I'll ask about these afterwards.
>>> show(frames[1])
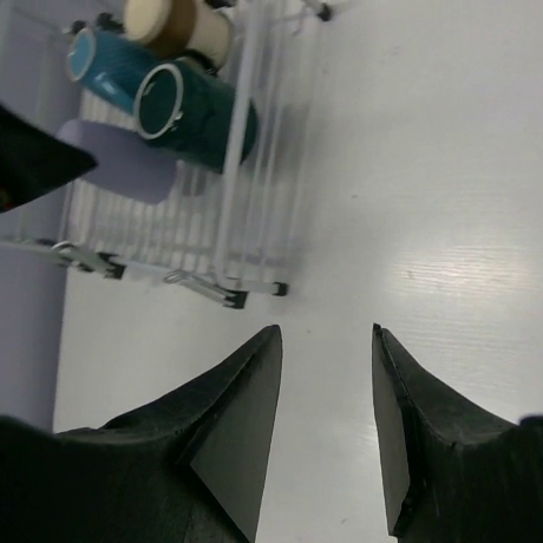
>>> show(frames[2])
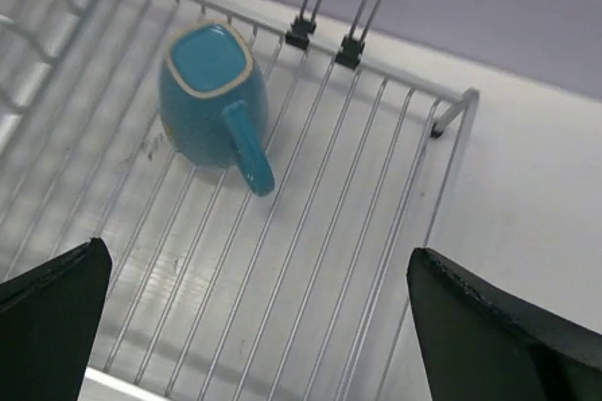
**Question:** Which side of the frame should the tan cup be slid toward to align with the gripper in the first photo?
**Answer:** right

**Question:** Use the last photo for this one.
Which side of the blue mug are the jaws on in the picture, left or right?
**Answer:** right

